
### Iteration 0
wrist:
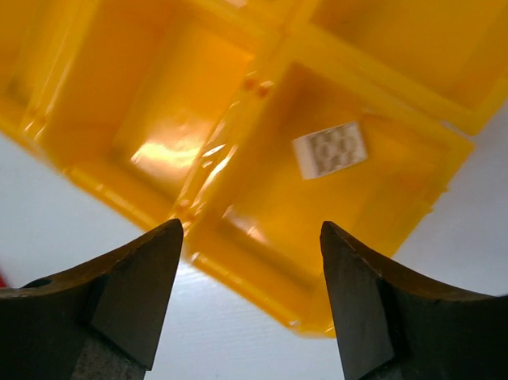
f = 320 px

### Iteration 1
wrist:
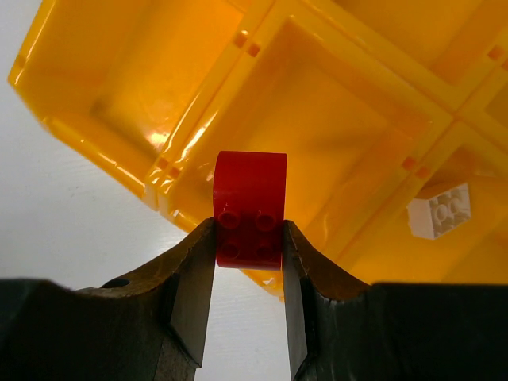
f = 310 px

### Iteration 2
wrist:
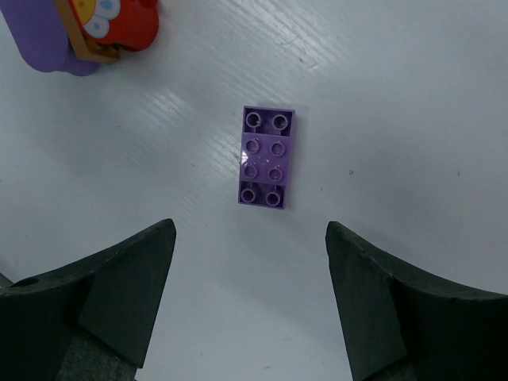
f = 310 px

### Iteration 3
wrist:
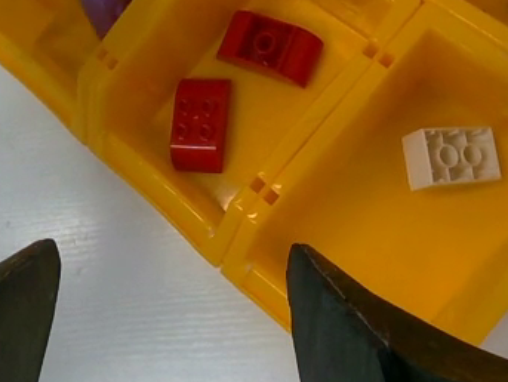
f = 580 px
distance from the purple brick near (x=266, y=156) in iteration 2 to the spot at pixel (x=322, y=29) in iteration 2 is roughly 8.3 centimeters
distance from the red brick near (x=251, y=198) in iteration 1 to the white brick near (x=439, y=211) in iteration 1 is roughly 16.8 centimeters
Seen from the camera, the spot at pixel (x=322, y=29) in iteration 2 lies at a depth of 18.6 centimeters.
